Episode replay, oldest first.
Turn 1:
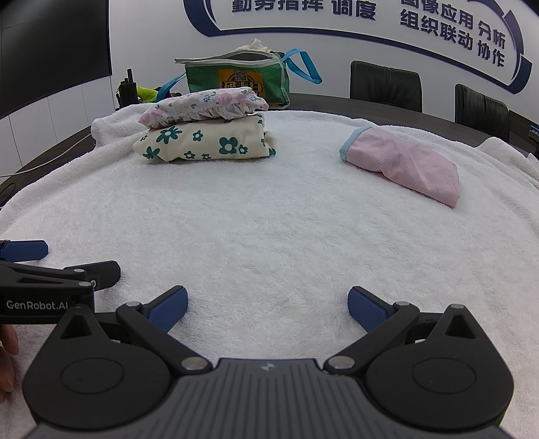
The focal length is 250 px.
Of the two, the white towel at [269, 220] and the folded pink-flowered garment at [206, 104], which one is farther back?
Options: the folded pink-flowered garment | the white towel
the folded pink-flowered garment

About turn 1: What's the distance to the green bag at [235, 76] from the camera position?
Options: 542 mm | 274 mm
542 mm

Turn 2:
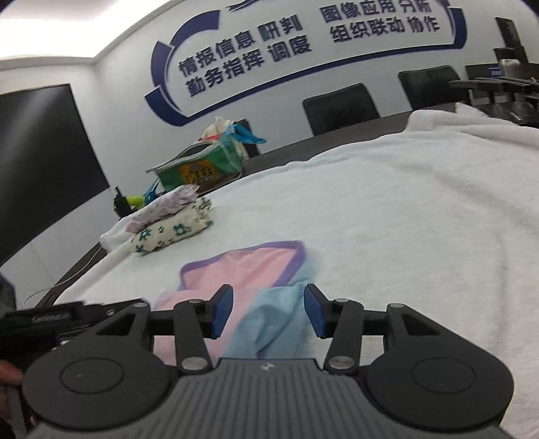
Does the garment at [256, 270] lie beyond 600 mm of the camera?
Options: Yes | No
No

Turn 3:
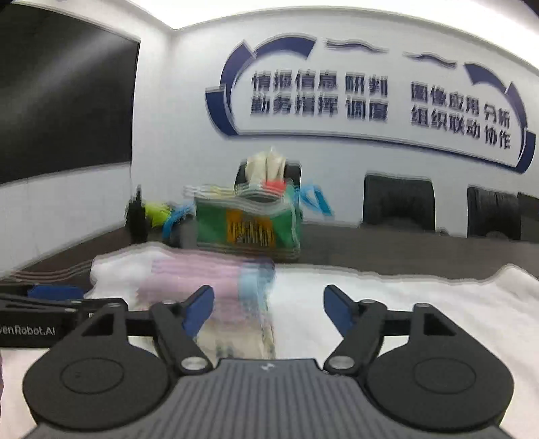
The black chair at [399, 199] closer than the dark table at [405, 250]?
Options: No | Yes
No

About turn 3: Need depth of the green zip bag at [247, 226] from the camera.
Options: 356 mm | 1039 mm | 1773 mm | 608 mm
608 mm

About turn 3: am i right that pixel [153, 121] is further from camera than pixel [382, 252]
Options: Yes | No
Yes

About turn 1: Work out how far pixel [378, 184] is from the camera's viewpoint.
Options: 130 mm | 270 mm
270 mm

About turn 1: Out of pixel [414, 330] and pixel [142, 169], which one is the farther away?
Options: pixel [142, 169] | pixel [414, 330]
pixel [142, 169]

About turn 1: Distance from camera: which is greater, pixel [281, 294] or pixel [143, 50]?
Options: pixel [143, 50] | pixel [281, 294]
pixel [143, 50]

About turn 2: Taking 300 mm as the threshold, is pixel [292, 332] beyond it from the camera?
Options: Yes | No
No

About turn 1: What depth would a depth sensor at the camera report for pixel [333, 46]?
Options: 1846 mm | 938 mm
1846 mm

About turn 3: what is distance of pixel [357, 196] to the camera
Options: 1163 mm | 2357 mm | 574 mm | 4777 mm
2357 mm

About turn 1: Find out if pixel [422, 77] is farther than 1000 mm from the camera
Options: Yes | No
Yes

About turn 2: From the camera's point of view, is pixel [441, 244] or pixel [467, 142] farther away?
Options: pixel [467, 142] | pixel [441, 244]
pixel [467, 142]

